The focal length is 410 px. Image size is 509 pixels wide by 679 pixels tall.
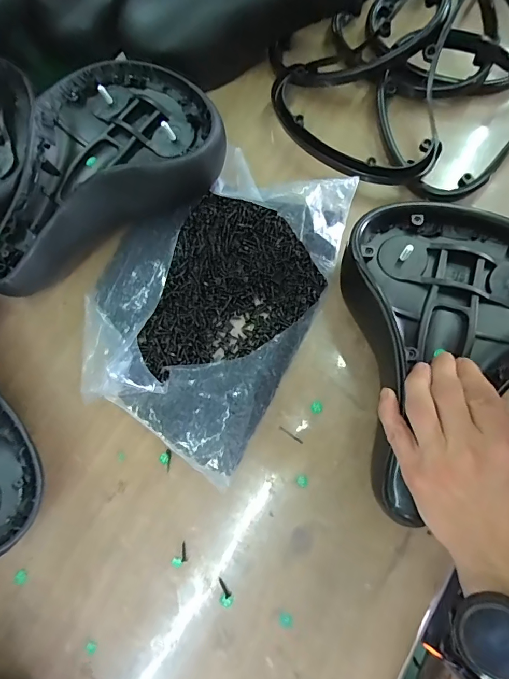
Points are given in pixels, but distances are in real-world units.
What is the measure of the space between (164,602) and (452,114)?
21.60 inches

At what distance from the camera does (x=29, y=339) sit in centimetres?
38.1

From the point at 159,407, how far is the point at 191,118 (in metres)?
0.249

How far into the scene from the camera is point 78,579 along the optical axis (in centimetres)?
33.2

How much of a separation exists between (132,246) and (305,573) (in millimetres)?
317

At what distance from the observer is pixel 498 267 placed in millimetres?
333

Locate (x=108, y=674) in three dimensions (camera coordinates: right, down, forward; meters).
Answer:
(-0.110, 0.252, 0.310)

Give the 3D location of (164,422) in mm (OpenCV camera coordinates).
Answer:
(-76, 70, 347)

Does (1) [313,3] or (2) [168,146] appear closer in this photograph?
(2) [168,146]

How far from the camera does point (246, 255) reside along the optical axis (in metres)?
0.380

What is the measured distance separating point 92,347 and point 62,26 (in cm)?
36.9

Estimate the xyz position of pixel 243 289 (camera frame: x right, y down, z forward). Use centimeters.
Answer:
(-1.0, -4.6, 37.8)

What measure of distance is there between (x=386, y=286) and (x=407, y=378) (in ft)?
0.291

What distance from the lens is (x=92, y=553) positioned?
1.102 ft

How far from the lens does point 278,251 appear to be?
38.0cm

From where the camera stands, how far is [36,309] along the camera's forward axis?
387 millimetres

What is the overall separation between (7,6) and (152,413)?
414 millimetres

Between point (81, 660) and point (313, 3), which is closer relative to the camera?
point (81, 660)

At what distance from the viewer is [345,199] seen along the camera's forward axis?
379 mm

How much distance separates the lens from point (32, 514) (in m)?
0.305
